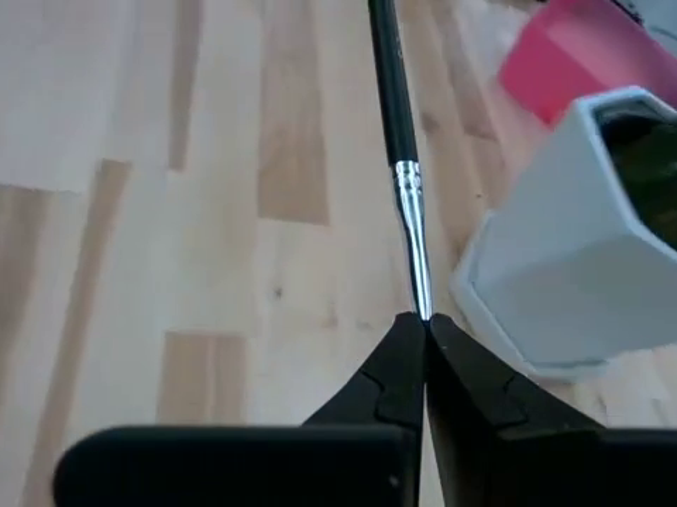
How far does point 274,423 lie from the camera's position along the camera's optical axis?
23.1cm

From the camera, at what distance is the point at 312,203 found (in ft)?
1.00

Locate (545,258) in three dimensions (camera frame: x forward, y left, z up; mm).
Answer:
(221, -104, -2)

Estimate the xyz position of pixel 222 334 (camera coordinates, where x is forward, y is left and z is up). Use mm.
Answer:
(245, 60, -42)

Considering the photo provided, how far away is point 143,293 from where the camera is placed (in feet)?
0.80

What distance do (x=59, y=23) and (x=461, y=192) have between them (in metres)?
0.30

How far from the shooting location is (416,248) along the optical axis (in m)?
0.11

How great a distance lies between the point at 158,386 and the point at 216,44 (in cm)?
25.3

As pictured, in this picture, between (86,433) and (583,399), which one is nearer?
(86,433)

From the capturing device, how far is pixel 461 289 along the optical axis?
291mm

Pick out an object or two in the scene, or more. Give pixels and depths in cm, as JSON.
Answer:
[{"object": "paintbrush", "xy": [404, 183], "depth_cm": 11.3}]

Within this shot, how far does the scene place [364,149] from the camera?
1.139ft

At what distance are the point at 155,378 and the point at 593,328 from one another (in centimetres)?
22.0

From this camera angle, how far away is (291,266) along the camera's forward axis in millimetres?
278

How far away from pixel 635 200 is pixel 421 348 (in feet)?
0.60

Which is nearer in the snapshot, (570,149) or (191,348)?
(570,149)

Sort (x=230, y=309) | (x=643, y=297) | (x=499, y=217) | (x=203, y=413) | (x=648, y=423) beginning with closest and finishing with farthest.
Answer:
(x=643, y=297), (x=203, y=413), (x=230, y=309), (x=499, y=217), (x=648, y=423)

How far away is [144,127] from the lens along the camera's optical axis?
292mm
